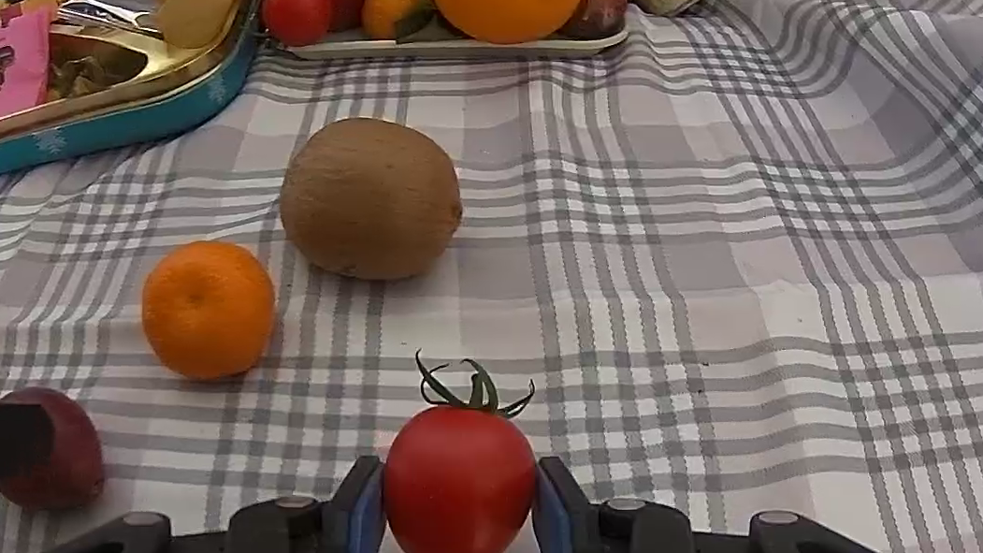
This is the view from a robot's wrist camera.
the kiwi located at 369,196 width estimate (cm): 5.9
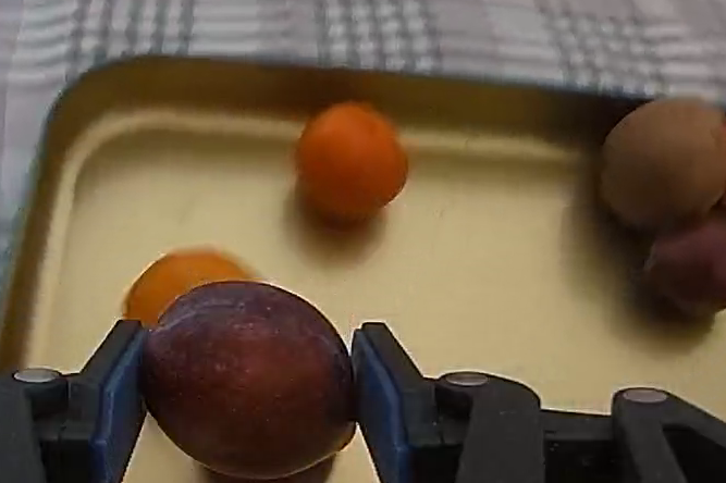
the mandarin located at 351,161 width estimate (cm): 3.8
